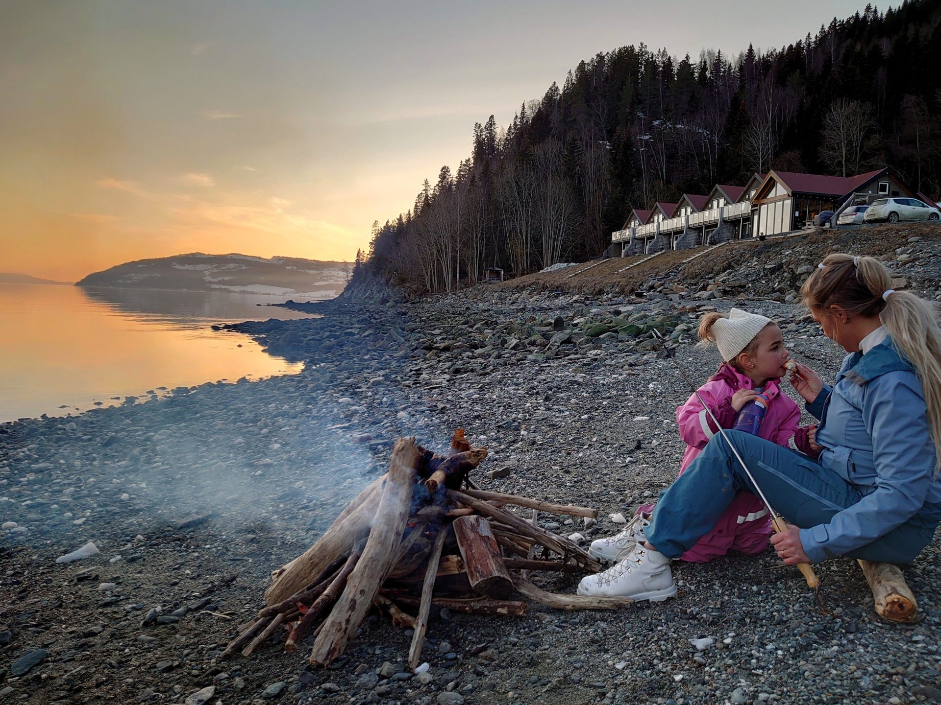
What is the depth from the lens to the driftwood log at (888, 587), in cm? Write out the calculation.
Opposite edges: (858, 560), (913, 620)
Real size parallel to the image plane ≈ 38.0 cm
Apparent size = √((913 − 858)² + (620 − 560)²) = 81 px
Focal length ≈ 560 px
Distance = focal length × real size ÷ apparent size = 560 × 38.0 ÷ 81 = 262.7 cm
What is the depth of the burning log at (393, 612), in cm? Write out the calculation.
Opposite edges: (373, 598), (413, 628)
Real size parallel to the image plane ≈ 28.7 cm
Apparent size = √((413 − 373)² + (628 − 598)²) = 50 px
Distance = focal length × real size ÷ apparent size = 560 × 28.7 ÷ 50 = 321.4 cm
